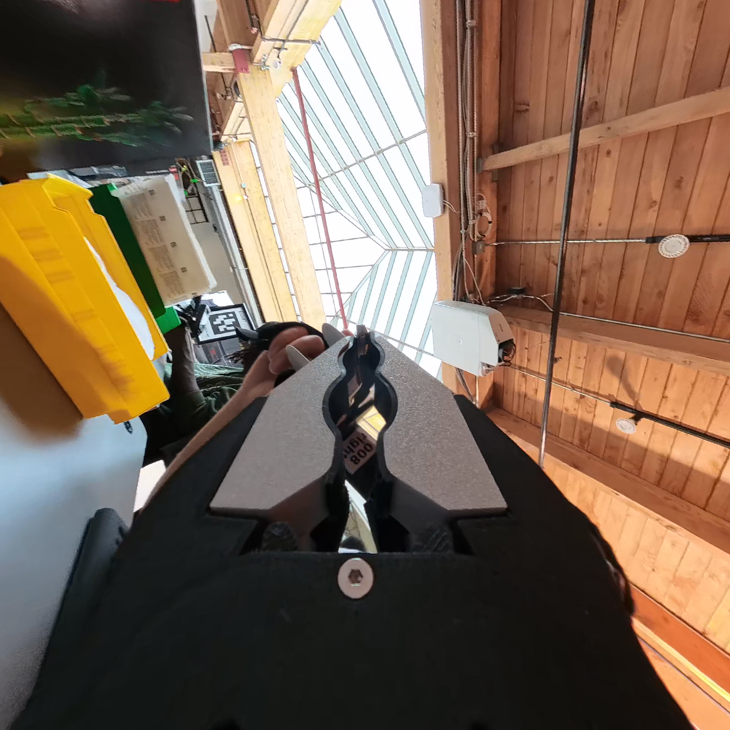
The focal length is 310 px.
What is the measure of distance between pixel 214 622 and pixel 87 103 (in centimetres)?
40.2

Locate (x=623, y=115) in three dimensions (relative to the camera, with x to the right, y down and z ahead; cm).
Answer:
(156.7, -151.4, 185.8)

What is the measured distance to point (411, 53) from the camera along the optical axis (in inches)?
166.46

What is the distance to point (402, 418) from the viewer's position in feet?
0.284

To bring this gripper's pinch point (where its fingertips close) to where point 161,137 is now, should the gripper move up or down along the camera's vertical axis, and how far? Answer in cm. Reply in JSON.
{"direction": "up", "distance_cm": 22.6}

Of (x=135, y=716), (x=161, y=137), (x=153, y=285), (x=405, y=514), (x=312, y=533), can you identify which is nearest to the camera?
(x=135, y=716)

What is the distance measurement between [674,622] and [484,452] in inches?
170.01

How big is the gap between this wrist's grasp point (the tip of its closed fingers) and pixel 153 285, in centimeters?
68.7

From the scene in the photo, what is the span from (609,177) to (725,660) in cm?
376.6

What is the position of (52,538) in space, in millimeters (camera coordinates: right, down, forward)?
(-283, 158, 277)

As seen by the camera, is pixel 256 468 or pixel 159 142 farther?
pixel 159 142

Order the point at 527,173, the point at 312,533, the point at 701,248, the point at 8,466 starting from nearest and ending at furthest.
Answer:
the point at 312,533
the point at 8,466
the point at 701,248
the point at 527,173

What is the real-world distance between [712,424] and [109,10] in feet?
10.178

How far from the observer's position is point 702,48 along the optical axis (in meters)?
1.531

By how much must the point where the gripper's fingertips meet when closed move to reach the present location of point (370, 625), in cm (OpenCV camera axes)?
(0.1, 5.3, -10.8)

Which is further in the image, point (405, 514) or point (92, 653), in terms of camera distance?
point (405, 514)

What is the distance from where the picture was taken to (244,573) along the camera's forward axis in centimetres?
5.1

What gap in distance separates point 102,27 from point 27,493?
374 millimetres

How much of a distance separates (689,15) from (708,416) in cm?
222.7

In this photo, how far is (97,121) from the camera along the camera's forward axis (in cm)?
28.0

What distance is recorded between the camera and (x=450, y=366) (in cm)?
328.6

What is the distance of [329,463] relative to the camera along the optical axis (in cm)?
7.4

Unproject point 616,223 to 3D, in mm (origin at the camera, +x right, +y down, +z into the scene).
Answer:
(1701, -956, 2068)

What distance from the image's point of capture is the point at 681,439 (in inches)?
85.74

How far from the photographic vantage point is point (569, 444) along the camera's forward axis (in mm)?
2973

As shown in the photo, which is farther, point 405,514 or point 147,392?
point 147,392

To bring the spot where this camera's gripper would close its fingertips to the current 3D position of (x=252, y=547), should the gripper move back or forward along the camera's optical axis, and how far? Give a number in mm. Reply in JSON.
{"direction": "back", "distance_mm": 93}
